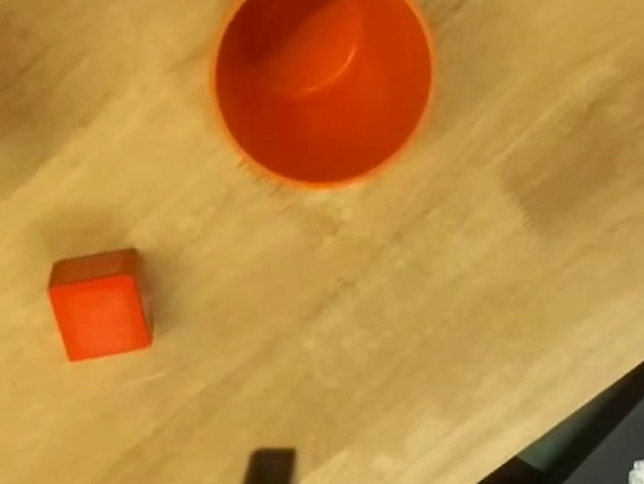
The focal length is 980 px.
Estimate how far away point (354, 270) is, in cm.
46.2
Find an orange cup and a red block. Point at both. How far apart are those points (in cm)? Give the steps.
Orange cup: pixel (324, 75), depth ≈ 41.2 cm
Red block: pixel (103, 306), depth ≈ 41.8 cm
Difference across the image ≈ 13.5 cm
Depth difference = 41.8 − 41.2 = 0.6 cm
Distance = √(difference across the image² + depth difference²) = √(13.5² + 0.6²) = 13.5 cm
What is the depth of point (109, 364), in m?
0.466
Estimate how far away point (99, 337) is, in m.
0.425
